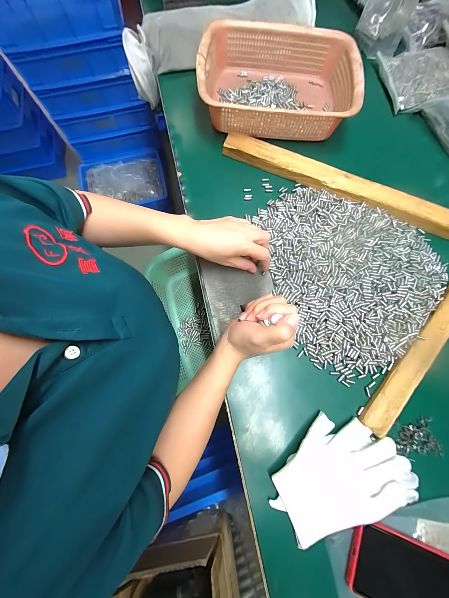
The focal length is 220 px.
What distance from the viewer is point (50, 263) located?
0.636ft

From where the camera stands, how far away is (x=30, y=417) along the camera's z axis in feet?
0.456

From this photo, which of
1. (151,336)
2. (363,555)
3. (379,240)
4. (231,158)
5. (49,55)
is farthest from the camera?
(49,55)

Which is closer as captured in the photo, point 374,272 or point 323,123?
point 374,272

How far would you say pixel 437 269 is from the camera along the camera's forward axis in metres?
0.366

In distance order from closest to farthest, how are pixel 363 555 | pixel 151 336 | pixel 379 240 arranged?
pixel 151 336 → pixel 363 555 → pixel 379 240

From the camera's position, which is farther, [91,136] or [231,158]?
[91,136]

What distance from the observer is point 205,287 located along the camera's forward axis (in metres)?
0.359

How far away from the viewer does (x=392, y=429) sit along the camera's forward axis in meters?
0.309

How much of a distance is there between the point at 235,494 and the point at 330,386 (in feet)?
1.140

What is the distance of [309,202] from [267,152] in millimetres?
127

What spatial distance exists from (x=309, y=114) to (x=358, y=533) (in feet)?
2.053

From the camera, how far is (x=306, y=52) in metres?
0.442

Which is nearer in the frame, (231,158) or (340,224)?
(340,224)

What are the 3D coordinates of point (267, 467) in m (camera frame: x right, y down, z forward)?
(0.058, 0.227, 0.292)

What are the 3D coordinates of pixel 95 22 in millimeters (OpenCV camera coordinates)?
(-403, -869, 682)

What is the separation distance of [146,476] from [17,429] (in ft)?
0.511

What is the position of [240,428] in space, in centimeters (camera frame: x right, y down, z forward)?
(2.2, 18.3, 30.6)

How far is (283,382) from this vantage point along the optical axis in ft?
1.069

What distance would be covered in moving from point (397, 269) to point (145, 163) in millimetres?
1201

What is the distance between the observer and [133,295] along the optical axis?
0.244m

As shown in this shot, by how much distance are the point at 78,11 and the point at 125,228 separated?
885mm

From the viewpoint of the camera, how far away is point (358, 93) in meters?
0.382
